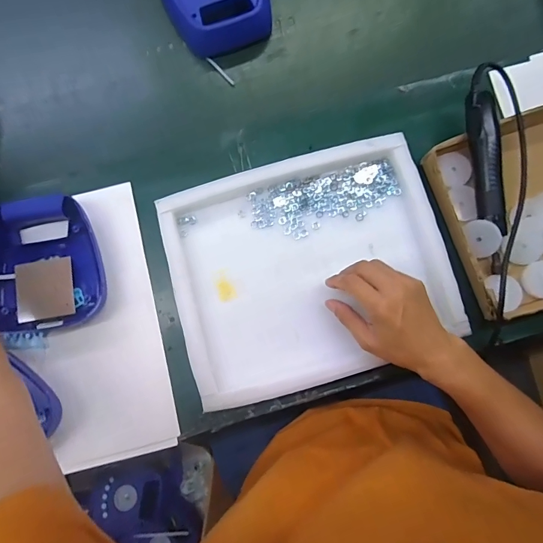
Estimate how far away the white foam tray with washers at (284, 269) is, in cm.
50.3
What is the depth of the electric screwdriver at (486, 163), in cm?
51.1
